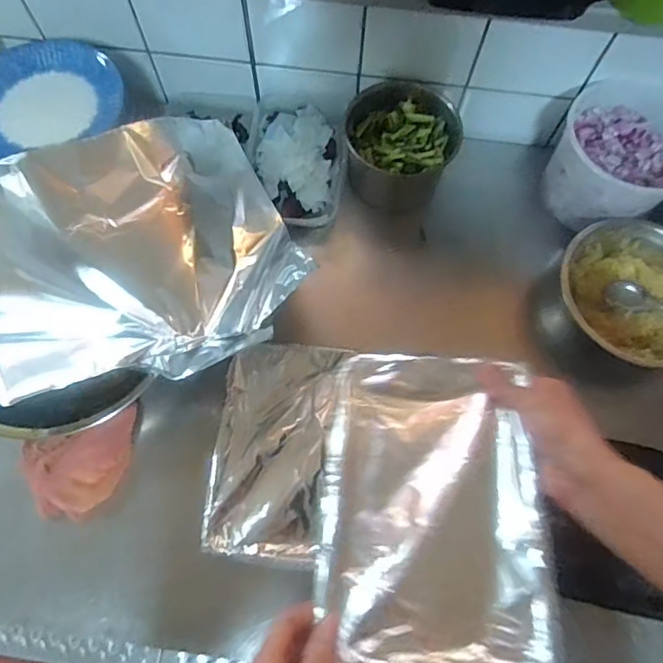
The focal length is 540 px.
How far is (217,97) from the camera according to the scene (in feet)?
2.60

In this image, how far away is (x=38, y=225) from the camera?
0.60 m

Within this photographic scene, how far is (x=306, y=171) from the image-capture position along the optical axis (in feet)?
2.35

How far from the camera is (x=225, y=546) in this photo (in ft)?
2.02

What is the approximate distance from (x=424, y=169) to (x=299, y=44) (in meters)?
0.24

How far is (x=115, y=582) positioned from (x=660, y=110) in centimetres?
88.7

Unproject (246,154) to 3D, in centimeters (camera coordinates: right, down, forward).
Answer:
(-12.2, -25.7, 74.4)

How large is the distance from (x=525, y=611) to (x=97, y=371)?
42.5cm

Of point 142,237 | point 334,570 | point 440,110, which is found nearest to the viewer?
point 334,570

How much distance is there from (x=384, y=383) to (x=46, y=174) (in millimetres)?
445

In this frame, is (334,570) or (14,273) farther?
(14,273)

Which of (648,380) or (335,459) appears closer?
(335,459)

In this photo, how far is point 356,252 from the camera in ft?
2.50

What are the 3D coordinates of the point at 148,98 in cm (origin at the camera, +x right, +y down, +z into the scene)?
(-28.1, -36.0, 78.4)

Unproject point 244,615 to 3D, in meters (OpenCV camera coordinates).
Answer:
(-0.100, 0.315, 0.655)

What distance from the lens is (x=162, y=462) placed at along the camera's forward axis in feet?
2.27

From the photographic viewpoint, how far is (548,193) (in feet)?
2.49

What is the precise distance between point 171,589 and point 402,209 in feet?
1.78

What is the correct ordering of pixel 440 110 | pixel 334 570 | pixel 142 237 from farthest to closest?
pixel 440 110 → pixel 142 237 → pixel 334 570

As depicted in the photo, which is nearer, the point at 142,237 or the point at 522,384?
the point at 522,384

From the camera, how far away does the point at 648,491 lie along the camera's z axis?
0.40 meters

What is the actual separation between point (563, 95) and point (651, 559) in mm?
585

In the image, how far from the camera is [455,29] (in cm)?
63.5
